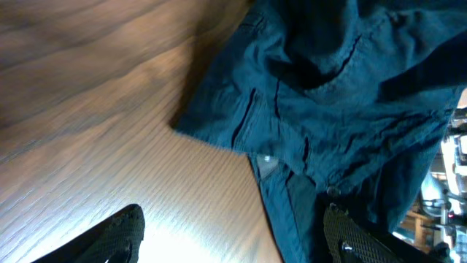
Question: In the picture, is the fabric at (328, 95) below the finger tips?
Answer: no

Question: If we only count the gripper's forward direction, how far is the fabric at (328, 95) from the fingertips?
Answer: approximately 5.5 inches

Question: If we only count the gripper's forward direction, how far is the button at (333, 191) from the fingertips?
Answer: approximately 7.3 inches

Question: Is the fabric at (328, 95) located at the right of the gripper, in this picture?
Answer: yes

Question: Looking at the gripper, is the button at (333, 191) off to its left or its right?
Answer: right

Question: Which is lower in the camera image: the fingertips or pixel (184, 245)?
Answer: pixel (184, 245)

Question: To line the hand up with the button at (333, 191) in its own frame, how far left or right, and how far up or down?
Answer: right: 5.3 inches and down: 5.6 inches

